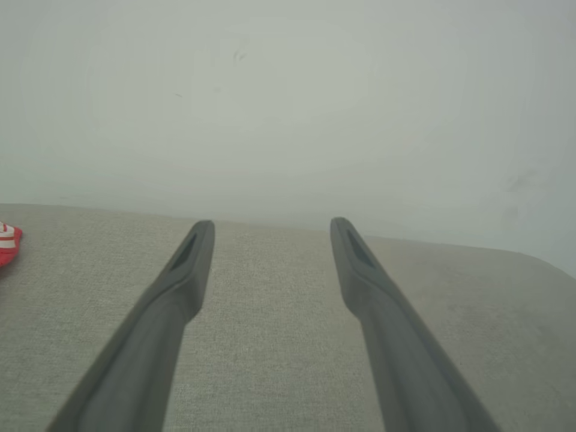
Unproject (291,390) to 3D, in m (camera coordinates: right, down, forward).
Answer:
(0.003, 0.148, 0.250)

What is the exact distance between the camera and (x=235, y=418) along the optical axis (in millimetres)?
225

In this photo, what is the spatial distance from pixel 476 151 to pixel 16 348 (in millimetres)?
846

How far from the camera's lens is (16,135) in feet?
1.860

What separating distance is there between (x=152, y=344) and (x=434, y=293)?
0.416m

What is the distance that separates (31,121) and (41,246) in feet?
1.207

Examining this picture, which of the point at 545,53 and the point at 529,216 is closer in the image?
the point at 545,53

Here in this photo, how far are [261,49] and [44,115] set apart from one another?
0.444 meters

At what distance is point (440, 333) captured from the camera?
13.22 inches

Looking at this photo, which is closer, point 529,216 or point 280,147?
point 280,147

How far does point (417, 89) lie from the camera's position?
60.0cm

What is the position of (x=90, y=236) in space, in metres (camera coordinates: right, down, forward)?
(-0.263, 0.027, 0.388)

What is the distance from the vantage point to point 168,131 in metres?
0.592

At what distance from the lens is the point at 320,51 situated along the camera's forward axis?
549 mm

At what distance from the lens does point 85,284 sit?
0.307 m

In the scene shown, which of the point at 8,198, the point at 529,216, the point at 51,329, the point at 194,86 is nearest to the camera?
the point at 51,329

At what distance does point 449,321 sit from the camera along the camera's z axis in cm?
35.6

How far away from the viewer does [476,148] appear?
0.678 meters

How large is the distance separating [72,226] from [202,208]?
0.300 metres

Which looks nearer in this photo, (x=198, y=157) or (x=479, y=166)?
(x=198, y=157)

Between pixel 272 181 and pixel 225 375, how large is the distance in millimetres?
467

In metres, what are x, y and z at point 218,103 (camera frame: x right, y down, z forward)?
(-0.137, -0.223, 0.576)

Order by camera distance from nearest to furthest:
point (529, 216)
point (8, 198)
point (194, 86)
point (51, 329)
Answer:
1. point (51, 329)
2. point (194, 86)
3. point (8, 198)
4. point (529, 216)
